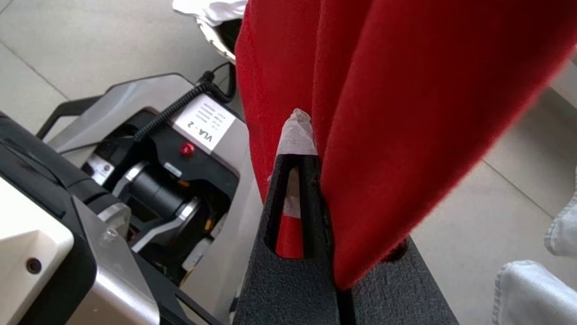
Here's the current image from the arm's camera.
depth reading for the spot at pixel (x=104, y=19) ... 45.8 in
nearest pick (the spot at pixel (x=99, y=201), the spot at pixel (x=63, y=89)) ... The spot at pixel (x=99, y=201)
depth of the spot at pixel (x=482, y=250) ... 47.3 in
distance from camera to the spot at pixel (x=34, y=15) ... 45.7 in
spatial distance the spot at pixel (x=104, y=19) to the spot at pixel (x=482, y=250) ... 49.1 in
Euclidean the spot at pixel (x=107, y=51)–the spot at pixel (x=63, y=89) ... 6.4 in
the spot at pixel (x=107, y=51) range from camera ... 45.9 in
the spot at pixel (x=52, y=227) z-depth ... 11.1 in
